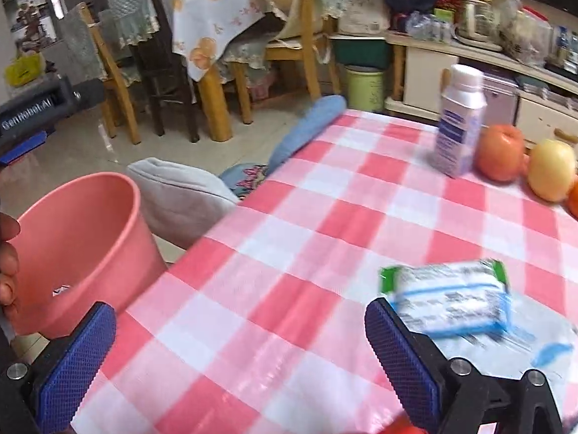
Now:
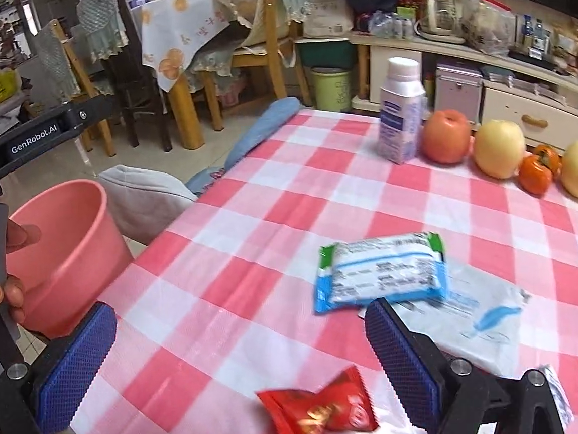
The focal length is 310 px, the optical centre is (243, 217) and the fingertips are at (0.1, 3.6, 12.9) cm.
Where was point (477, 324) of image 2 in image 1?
[534, 361]
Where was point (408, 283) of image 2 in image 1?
[476, 317]
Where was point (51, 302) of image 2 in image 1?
[75, 313]
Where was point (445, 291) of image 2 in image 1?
[508, 326]
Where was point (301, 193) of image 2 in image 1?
[355, 203]
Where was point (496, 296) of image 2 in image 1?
[553, 332]
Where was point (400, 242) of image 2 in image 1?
[467, 270]
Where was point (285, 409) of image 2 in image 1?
out of view
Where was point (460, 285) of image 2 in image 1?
[520, 319]
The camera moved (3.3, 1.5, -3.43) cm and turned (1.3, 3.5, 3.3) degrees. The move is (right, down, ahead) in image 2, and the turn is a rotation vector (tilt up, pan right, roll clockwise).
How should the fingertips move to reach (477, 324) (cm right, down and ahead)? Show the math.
In image 1: (534, 361)
Lens distortion: too large to triangulate
Estimated depth ~ 17.4 cm
Right of the camera ~ 17.7 cm
Down from the camera ~ 8.1 cm
Offset = (right, down, depth) - fingertips = (17.7, 8.1, 17.4) - (0.1, 3.6, 12.9) = (17.6, 4.5, 4.5) cm
Would the fingertips close on that exact spot? no
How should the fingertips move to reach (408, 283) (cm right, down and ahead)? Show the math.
In image 1: (476, 317)
Lens distortion: too large to triangulate
Estimated depth ~ 20.7 cm
Right of the camera ~ 12.5 cm
Down from the camera ~ 5.0 cm
Offset = (right, down, depth) - fingertips = (12.5, 5.0, 20.7) - (0.1, 3.6, 12.9) = (12.4, 1.4, 7.8) cm
Would the fingertips close on that exact spot? no
